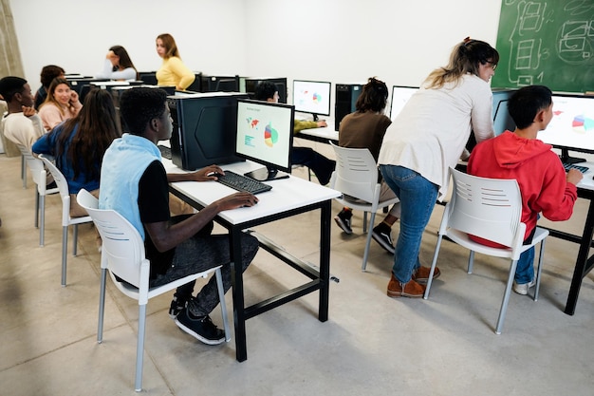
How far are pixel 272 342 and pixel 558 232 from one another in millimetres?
1736

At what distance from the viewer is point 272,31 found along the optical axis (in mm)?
7379

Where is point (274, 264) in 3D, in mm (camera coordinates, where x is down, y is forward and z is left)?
(427, 2658, 143)

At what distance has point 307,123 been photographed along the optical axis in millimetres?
3908

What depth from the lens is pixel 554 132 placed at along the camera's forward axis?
2475mm

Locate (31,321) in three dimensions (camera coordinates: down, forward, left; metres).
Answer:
(0.63, 2.10, 1.35)

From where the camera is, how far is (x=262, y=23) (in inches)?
298

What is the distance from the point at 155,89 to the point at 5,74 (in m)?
5.37

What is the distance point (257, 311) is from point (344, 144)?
1364mm

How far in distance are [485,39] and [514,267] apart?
349 cm

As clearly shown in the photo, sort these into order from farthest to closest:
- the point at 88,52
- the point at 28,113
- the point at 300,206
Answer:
the point at 88,52
the point at 28,113
the point at 300,206

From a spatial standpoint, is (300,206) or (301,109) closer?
(300,206)

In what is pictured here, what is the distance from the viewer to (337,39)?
6211 millimetres

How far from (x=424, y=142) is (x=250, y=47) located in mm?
6702

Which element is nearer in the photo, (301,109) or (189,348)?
(189,348)

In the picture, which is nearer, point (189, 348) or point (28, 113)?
point (189, 348)

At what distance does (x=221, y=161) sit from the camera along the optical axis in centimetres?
240

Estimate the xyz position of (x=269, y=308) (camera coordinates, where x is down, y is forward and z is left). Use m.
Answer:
(0.49, 1.86, 0.13)

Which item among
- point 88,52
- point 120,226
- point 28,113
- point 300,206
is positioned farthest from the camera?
point 88,52

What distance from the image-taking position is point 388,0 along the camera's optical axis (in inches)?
211

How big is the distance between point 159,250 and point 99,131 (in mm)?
1229

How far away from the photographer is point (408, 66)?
532 cm

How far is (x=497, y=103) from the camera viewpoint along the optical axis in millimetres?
2521
